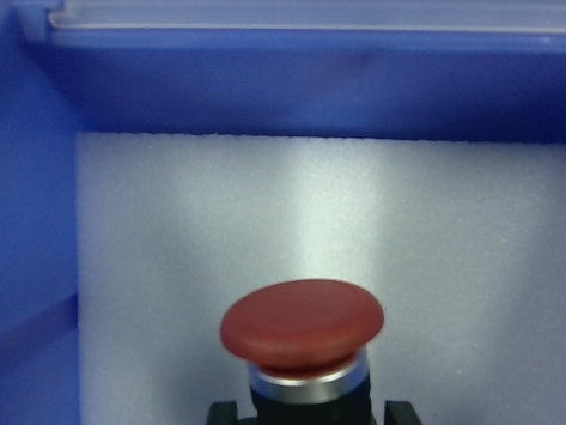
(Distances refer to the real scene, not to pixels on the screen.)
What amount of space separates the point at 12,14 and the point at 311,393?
118 mm

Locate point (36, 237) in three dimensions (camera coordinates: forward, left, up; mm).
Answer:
(151, 68, -7)

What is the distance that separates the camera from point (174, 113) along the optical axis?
167 millimetres

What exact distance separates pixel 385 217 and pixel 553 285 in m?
0.056

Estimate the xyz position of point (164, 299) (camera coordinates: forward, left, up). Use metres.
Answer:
(0.179, 0.038, -0.028)

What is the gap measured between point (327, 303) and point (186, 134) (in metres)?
0.073

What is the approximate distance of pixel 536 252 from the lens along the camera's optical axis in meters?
0.174

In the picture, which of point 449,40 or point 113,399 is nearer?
point 449,40

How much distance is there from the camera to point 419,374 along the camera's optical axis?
0.581 ft

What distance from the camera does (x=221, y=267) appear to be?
0.583 feet

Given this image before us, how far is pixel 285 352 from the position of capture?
129 millimetres

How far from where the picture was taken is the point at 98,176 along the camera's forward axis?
0.578ft

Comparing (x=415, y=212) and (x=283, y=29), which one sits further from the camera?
(x=415, y=212)

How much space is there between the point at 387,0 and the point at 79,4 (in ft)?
0.257

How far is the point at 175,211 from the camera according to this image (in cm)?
17.7

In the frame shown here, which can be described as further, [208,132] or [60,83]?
[208,132]

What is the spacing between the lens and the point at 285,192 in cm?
17.6

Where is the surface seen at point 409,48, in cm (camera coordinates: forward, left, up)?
(13.9, -3.1, 4.0)

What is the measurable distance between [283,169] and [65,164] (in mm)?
66

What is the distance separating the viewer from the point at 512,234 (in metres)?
0.174

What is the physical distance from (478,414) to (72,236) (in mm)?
141
